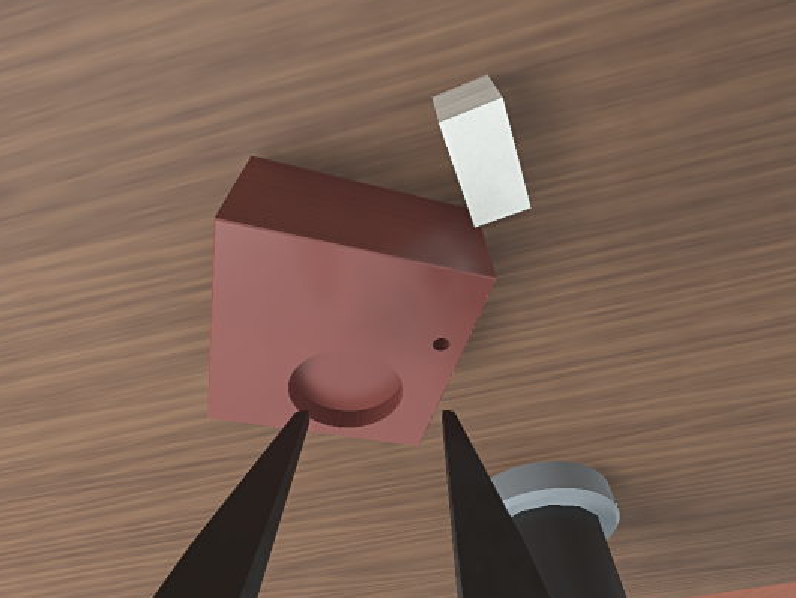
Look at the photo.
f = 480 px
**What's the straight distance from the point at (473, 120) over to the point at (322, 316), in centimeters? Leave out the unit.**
7.2

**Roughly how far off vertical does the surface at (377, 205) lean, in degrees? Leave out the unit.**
0

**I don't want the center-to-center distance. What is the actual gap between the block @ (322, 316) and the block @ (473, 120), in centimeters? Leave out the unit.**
0.6

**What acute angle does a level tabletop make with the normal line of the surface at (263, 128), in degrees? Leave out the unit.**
90

